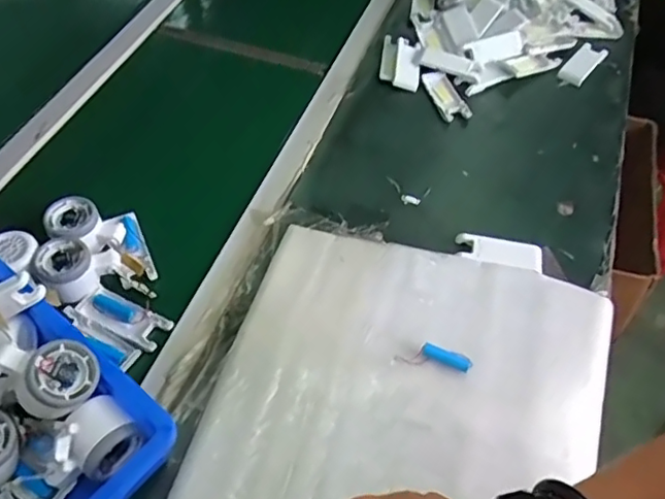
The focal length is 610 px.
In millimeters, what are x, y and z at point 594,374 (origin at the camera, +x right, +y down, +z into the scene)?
(267, 128, 622)

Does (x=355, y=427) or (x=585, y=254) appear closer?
(x=355, y=427)

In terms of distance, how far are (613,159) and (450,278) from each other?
0.320m

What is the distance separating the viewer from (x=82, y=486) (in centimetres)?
54.1

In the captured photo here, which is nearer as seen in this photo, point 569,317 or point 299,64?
point 569,317

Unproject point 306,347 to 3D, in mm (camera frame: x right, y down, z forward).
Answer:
(-27, 103, 635)

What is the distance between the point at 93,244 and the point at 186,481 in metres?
0.293

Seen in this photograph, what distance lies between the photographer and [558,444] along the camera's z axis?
58.6cm

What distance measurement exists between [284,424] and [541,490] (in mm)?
289

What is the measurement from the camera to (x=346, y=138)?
0.849 metres

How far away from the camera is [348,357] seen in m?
0.629

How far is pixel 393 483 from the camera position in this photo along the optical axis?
56.5cm

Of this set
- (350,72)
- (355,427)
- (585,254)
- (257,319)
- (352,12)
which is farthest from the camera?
(352,12)

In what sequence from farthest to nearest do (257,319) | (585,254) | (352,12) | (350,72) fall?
(352,12) → (350,72) → (585,254) → (257,319)

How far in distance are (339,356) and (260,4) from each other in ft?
3.852

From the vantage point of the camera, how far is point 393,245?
0.715 m

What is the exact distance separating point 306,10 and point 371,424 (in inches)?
44.96

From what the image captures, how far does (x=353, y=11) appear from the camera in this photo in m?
1.364

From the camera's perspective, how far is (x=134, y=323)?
655 millimetres

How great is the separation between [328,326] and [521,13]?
623 mm

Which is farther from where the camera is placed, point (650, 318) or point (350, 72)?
point (650, 318)

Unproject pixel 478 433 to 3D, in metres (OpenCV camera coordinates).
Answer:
(0.142, 0.179, 0.591)

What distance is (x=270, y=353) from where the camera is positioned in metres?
0.632
